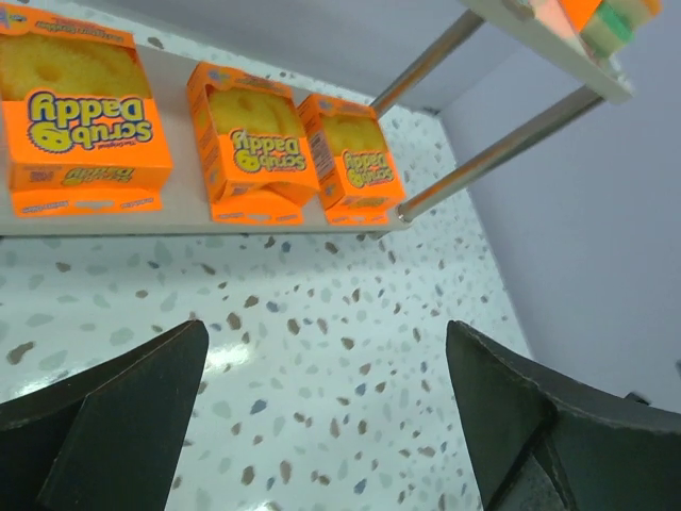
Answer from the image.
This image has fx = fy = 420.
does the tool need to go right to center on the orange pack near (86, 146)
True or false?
false

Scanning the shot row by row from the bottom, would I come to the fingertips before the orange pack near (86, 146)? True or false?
True.

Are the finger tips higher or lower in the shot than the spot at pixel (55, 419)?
The finger tips are higher in the shot.

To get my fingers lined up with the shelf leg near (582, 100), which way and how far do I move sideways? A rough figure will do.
For the shelf leg near (582, 100): 23 centimetres to the right.

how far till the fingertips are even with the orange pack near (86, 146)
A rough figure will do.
That'd be 17 centimetres.

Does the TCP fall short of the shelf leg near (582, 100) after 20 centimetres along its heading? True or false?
true

